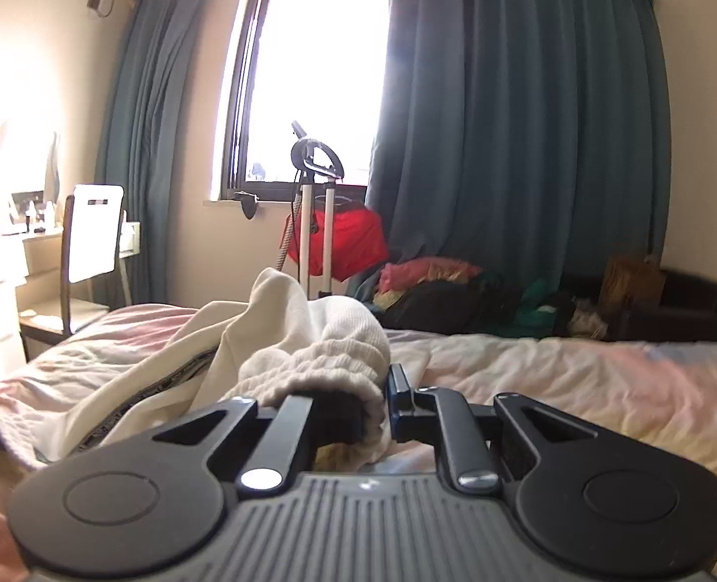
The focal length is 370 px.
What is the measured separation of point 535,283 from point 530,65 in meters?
1.013

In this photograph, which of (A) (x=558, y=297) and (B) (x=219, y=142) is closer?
(A) (x=558, y=297)

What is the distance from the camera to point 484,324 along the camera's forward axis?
111.4 cm

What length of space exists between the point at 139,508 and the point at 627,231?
1.993 metres

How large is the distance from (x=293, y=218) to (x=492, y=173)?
873 mm

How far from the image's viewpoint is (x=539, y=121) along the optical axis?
1379 millimetres

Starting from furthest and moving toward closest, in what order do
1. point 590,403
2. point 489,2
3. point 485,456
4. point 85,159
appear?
point 85,159, point 489,2, point 590,403, point 485,456

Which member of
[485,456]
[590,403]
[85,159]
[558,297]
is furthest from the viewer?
[85,159]

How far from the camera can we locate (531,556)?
0.123 feet

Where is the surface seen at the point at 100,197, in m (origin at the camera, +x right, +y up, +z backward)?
(-0.986, 0.349, -1.140)

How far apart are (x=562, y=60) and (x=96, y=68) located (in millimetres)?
2389

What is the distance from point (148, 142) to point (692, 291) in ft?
8.891

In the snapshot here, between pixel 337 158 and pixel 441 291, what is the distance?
0.584m

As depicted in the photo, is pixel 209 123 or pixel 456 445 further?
pixel 209 123

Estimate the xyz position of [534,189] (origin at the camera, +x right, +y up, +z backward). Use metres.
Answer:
(0.769, 0.448, -1.468)

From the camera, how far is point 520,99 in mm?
1392

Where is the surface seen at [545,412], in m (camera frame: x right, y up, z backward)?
(0.045, -0.030, -0.078)

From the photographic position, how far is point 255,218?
171.8 centimetres

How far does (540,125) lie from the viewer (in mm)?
1382

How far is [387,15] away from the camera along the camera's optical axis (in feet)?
4.983

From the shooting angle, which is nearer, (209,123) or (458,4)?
(458,4)

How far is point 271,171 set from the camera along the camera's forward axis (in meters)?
1.803

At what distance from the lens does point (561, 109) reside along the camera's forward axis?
4.485ft
